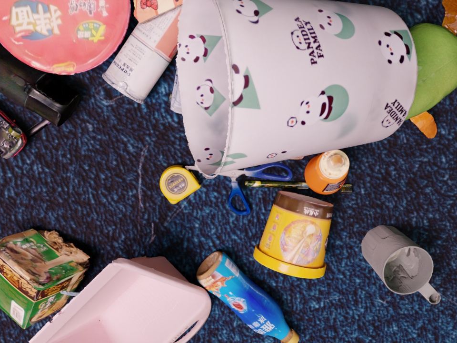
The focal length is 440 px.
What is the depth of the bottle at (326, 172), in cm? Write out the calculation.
Opposite edges: (304, 172), (348, 172)
Physical size: about 6.7 cm
Size in the image = 348 - 304 = 44 px
Distance = focal length * physical size / size in the image = 440 * 6.7 / 44 = 67.0 cm
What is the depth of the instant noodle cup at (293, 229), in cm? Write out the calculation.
Opposite edges: (306, 195), (286, 274)
Physical size: about 13.1 cm
Size in the image = sqrt((306 - 286)^2 + (274 - 195)^2) = 81 px
Distance = focal length * physical size / size in the image = 440 * 13.1 / 81 = 71.2 cm
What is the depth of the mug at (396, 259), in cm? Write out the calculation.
Opposite edges: (362, 240), (440, 299)
Physical size: about 16.6 cm
Size in the image = sqrt((440 - 362)^2 + (299 - 240)^2) = 98 px
Distance = focal length * physical size / size in the image = 440 * 16.6 / 98 = 74.5 cm
